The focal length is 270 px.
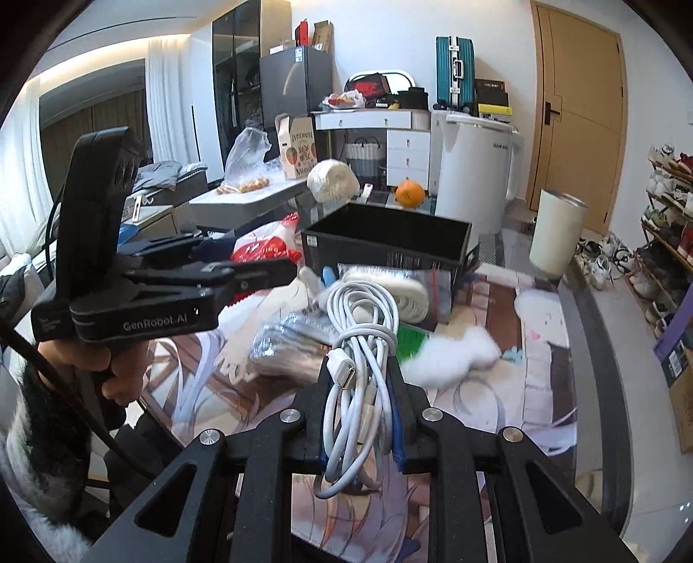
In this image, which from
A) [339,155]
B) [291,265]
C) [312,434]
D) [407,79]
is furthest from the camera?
[339,155]

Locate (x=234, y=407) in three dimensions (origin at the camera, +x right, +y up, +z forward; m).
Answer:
(-0.105, -0.090, 0.193)

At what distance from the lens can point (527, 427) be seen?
0.169m

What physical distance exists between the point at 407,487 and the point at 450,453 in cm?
11.7

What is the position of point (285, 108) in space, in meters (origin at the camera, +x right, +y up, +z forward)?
(-0.663, 1.714, 1.855)

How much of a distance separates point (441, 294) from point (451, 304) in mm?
20

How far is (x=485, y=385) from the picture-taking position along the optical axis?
20.7 cm

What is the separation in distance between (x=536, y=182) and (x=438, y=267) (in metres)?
2.422

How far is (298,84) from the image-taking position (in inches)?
65.77

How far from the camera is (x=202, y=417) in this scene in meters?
0.181

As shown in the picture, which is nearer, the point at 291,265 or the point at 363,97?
the point at 291,265

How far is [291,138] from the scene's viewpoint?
1097mm

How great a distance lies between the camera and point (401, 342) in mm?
234

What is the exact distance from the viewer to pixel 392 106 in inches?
63.94

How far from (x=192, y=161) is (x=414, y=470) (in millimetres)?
3920

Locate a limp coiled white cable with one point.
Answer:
[364, 328]

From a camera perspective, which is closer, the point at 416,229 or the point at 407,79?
the point at 416,229

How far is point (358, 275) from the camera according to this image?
0.248m
